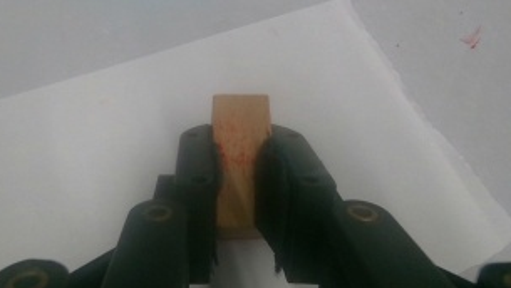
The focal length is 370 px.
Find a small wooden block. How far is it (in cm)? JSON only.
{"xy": [240, 148], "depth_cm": 9.3}
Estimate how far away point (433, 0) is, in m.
0.143
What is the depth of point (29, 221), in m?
0.104
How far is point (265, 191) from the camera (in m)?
0.089
